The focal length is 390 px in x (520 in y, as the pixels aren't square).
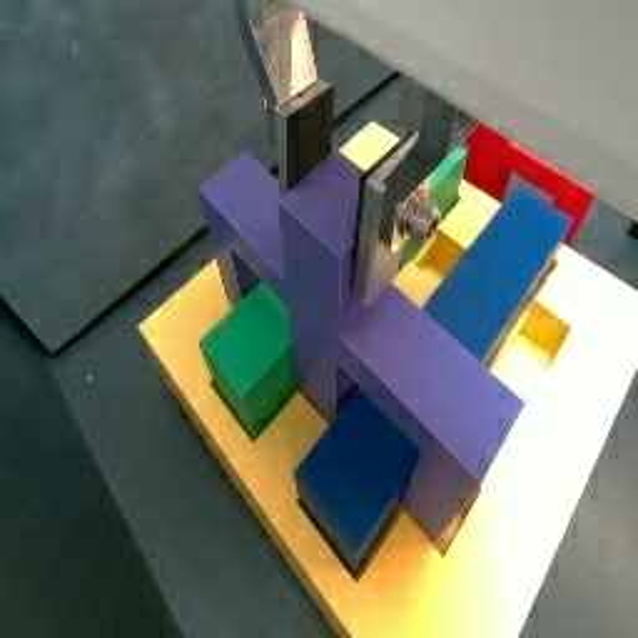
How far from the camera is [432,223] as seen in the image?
111 mm

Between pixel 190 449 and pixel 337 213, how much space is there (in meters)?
0.182

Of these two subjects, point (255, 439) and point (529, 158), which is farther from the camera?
point (529, 158)

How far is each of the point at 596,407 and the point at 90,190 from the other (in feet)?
1.182

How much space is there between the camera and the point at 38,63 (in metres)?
0.290

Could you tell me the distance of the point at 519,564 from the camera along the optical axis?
0.566 feet

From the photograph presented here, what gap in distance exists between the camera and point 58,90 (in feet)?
0.972

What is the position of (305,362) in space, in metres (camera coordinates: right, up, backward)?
(-0.003, -0.015, -0.195)

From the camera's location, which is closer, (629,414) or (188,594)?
(188,594)

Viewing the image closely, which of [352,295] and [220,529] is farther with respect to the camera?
[220,529]

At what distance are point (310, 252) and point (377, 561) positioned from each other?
4.36 inches

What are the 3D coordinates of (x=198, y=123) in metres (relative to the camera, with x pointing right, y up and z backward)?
(-0.101, 0.133, -0.348)

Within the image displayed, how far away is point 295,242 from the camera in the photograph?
0.467 feet

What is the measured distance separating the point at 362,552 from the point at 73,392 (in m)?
0.239

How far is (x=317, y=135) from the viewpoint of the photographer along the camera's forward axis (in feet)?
0.456

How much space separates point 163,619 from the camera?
0.687 ft

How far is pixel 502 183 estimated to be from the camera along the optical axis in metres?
0.317

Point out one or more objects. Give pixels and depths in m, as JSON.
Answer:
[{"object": "yellow board", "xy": [178, 322], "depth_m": 0.246}, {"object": "long blue bar", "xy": [512, 262], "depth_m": 0.218}]
